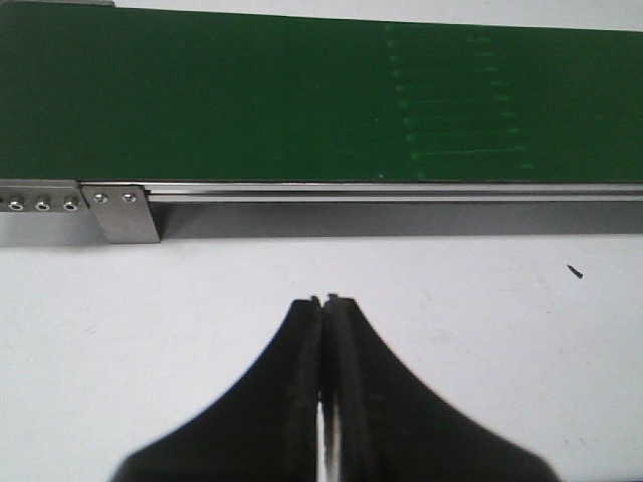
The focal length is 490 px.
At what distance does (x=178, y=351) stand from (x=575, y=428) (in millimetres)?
253

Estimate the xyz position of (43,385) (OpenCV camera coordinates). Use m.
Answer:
(-0.162, 0.097, 0.288)

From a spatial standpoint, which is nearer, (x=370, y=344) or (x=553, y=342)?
(x=370, y=344)

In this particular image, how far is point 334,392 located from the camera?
84mm

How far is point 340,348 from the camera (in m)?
0.090

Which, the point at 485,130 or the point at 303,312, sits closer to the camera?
the point at 303,312

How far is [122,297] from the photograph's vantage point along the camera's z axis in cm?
31.9

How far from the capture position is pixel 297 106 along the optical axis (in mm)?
327

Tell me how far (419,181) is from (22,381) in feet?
0.863

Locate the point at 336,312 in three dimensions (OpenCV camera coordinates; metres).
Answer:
(0.003, 0.020, 0.107)

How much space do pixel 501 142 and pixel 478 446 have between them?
299 mm

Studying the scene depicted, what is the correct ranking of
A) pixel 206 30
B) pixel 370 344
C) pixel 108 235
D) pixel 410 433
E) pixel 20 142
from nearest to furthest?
1. pixel 410 433
2. pixel 370 344
3. pixel 20 142
4. pixel 108 235
5. pixel 206 30

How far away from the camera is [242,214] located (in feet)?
1.185

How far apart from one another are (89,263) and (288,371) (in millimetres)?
287

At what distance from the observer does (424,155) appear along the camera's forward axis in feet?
1.041

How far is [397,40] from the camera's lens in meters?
0.370

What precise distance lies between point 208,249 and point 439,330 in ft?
0.551

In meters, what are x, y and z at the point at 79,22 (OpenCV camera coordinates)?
(-0.167, -0.135, 0.342)

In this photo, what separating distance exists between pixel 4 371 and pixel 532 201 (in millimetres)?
345

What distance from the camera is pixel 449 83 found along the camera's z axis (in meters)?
0.353

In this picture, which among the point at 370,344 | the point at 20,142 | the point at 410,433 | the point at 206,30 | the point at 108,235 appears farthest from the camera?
the point at 206,30

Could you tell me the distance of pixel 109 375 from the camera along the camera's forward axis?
0.967ft

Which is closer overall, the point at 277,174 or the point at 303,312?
the point at 303,312
